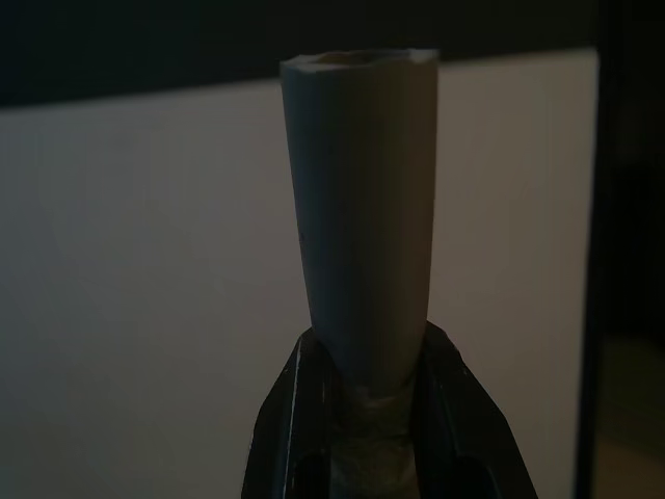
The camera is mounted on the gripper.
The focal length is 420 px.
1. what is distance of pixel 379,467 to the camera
Pixel 379,467 sits about 9 cm away.
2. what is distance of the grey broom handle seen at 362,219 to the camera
The grey broom handle seen at 362,219 sits about 7 cm away.
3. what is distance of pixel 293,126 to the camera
Pixel 293,126 sits about 7 cm away.
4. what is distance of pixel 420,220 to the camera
Pixel 420,220 sits about 7 cm away.
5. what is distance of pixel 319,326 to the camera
Pixel 319,326 sits about 8 cm away.
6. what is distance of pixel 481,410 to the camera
Pixel 481,410 sits about 7 cm away.
